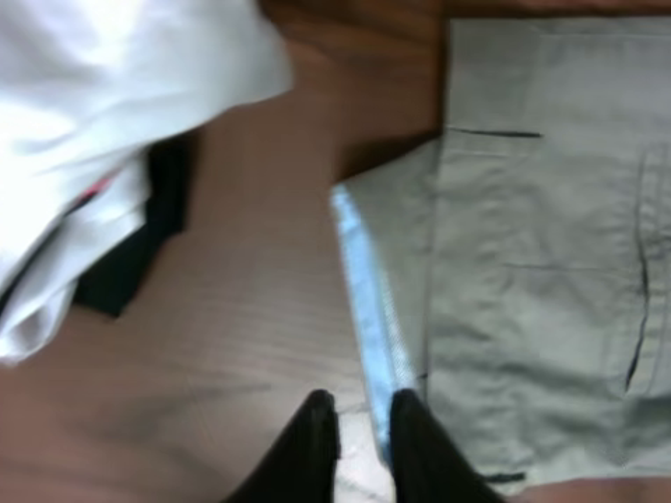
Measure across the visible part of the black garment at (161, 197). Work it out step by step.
True size ≈ 10.5 cm
Edges: (101, 311), (198, 130)
Apparent size = √((198 - 101)² + (311 - 130)²) = 205 px
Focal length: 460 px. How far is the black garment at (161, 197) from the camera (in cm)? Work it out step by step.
Depth = focal length · true size / apparent size = 460 · 10.5 / 205 = 23.6 cm
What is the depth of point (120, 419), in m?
0.262
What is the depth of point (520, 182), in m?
0.249
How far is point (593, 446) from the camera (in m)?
0.273
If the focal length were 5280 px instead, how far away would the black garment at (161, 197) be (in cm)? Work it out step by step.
Depth = focal length · true size / apparent size = 5280 · 10.5 / 205 = 270.4 cm
